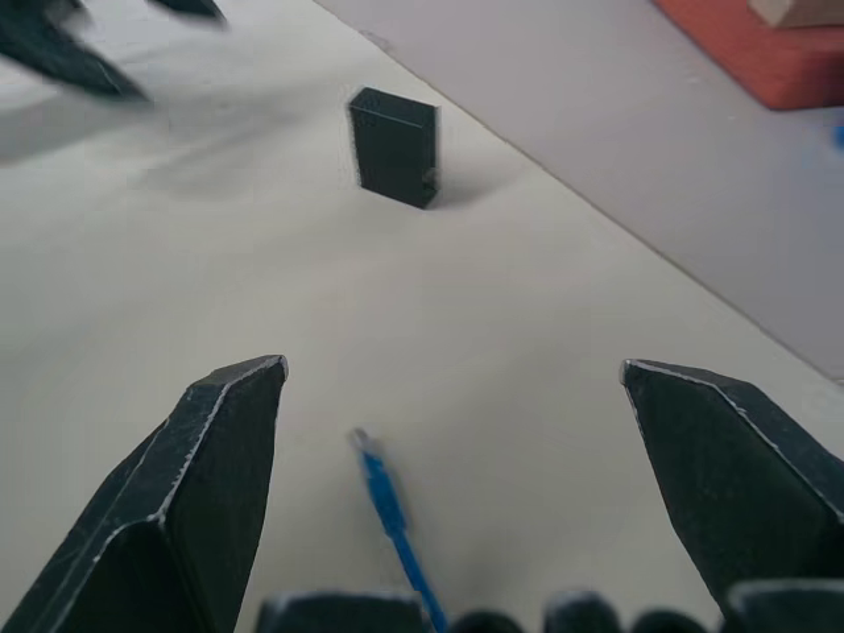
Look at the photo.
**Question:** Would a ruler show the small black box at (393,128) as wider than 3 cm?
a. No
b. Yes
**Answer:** b

